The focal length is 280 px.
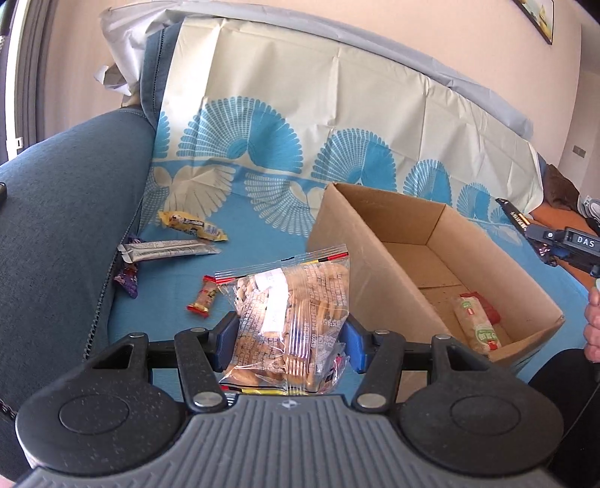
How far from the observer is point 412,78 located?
0.663m

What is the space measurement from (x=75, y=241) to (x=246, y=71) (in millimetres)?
513

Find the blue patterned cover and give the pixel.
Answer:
[263, 259]

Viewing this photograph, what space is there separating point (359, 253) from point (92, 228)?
291mm

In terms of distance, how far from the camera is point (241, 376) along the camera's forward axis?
0.382ft

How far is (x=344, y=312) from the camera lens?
137 millimetres

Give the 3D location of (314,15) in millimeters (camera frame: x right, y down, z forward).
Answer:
(66, -677, 586)

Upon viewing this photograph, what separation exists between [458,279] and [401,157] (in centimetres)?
40.1

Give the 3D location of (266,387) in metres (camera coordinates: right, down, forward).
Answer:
(-0.011, 0.062, 0.116)

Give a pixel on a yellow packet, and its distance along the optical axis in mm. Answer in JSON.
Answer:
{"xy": [193, 225], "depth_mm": 408}

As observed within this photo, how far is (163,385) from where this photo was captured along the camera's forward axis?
0.213 m

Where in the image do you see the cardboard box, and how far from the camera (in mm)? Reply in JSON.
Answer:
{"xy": [375, 263], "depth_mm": 284}

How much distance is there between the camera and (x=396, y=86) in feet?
2.140

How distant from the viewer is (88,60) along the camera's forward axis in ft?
1.680

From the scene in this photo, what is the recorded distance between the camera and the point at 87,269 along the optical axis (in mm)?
206

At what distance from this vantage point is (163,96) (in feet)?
1.603

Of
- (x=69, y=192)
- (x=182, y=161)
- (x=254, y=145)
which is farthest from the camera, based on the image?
(x=254, y=145)

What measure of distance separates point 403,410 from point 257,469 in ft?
0.121

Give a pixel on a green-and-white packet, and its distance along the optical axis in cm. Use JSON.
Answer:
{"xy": [476, 323], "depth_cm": 31.7}

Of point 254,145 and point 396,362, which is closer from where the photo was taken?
point 396,362

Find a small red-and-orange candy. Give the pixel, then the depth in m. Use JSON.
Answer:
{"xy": [204, 298], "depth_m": 0.317}

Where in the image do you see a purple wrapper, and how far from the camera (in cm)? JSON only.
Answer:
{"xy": [128, 282], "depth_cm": 30.4}
